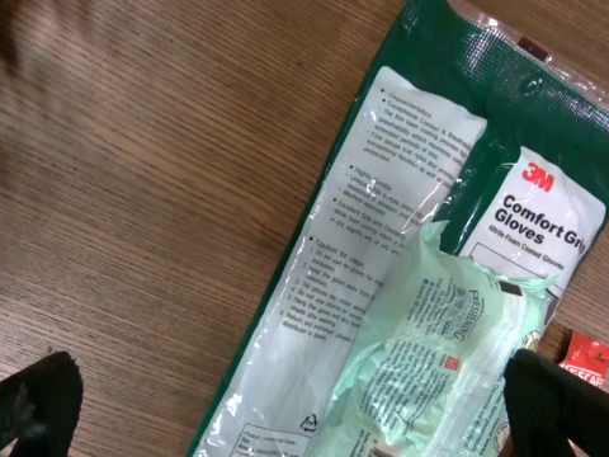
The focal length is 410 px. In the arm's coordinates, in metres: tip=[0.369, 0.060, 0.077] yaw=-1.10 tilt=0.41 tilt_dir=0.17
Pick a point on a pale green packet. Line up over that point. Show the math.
Pale green packet: at (451, 317)
Going straight down, the gripper lands at: (268, 293)
Offset right in the picture ≈ 0.064 m
Offset up in the picture ≈ -0.002 m
Picture right, in the arm's axes = (cos(yaw), sin(yaw)) = (cos(-1.10), sin(-1.10)) = (0.454, -0.891)
Picture up, in the arm's axes = (-sin(yaw), cos(yaw)) = (0.891, 0.454)
Move = offset right * picture right + offset up * picture up = 0.064 * (0.454, -0.891) + (-0.002) * (0.891, 0.454) = (0.027, -0.058) m
Target = tip + move = (0.369, 0.060) + (0.027, -0.058) = (0.396, 0.002) m
Distance to move = sqrt(0.027^2 + (-0.058)^2) = 0.064 m
Lined up already (within 0.02 m)? 0.064 >= 0.02, so no
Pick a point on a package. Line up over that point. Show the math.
Package: at (462, 100)
Going straight down, the gripper lands at: (268, 293)
Offset right in the picture ≈ 0.084 m
Offset up in the picture ≈ 0.085 m
Picture right, in the arm's axes = (cos(yaw), sin(yaw)) = (cos(-1.10), sin(-1.10)) = (0.454, -0.891)
Picture up, in the arm's axes = (-sin(yaw), cos(yaw)) = (0.891, 0.454)
Move = offset right * picture right + offset up * picture up = 0.084 * (0.454, -0.891) + 0.085 * (0.891, 0.454) = (0.114, -0.036) m
Target = tip + move = (0.369, 0.060) + (0.114, -0.036) = (0.483, 0.024) m
Distance to move = sqrt(0.114^2 + (-0.036)^2) = 0.120 m
Lined up already (within 0.02 m)? 0.120 >= 0.02, so no
